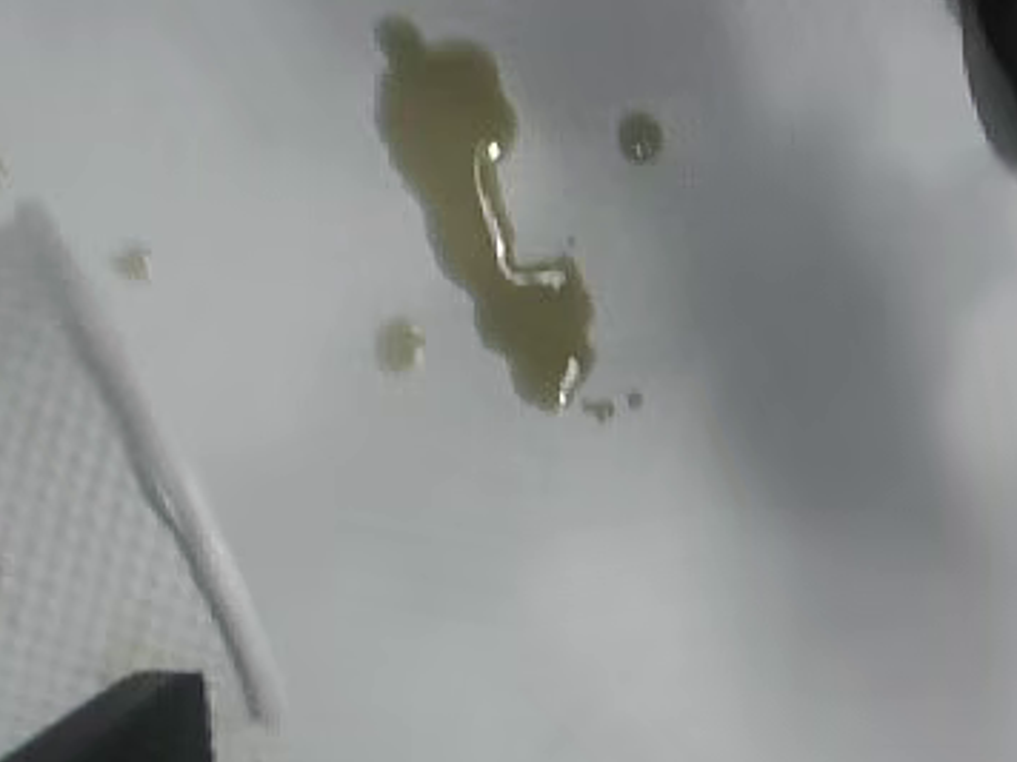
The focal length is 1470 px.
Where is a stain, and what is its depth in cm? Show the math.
Pixel: (444, 107)
Opposite edges: (406, 22), (562, 405)
Size in the image = √((562 − 406)² + (405 − 22)²) = 414 px
True size ≈ 8.4 cm
Depth = focal length × true size ÷ size in the image = 1470 × 8.4 ÷ 414 = 29.8 cm
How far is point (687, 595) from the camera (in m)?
0.338
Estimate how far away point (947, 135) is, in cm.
37.0
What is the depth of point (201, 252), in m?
0.273
